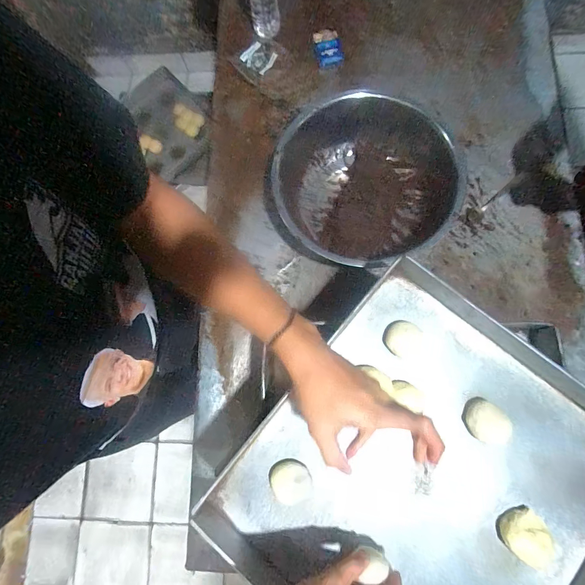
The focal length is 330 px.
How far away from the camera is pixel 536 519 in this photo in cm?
44.5

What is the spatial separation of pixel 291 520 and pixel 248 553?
0.07m

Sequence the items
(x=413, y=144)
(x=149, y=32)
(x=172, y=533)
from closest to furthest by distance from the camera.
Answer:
(x=413, y=144) → (x=172, y=533) → (x=149, y=32)

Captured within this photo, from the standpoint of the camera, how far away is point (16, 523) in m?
1.32

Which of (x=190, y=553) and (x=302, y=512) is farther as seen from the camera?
(x=190, y=553)

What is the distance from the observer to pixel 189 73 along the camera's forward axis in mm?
1721

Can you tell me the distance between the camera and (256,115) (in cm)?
84.3

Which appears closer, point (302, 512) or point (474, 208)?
point (302, 512)

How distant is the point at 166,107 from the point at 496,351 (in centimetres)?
171.5

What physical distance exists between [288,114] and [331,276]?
0.41 m

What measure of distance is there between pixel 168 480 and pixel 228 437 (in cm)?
90.5

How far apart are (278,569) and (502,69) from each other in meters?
1.13

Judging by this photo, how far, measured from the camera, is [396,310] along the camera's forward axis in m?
0.53

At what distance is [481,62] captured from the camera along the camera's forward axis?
85.1 centimetres

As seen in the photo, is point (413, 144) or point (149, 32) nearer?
point (413, 144)

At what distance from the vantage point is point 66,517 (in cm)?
131.3

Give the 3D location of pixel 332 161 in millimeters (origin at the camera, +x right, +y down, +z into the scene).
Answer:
(93, -301, 770)

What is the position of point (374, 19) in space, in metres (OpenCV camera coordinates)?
(0.243, -0.812, 0.993)

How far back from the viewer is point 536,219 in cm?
74.1

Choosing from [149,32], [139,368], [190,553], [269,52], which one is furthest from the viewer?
[149,32]

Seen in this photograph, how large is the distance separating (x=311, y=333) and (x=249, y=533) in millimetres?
325

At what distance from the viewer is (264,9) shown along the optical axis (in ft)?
2.69

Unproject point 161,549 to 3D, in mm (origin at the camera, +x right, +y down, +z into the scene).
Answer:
(-514, 1007, 1310)
